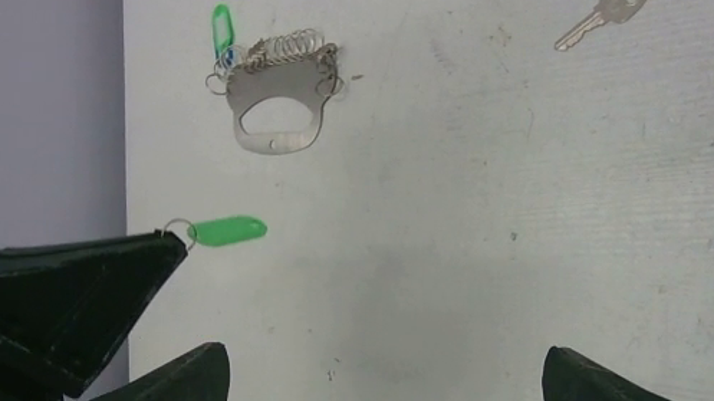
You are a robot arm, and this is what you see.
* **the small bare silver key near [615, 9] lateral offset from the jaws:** right by 4.9 in
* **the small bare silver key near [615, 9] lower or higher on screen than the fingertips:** higher
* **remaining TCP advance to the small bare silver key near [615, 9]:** 9.3 in
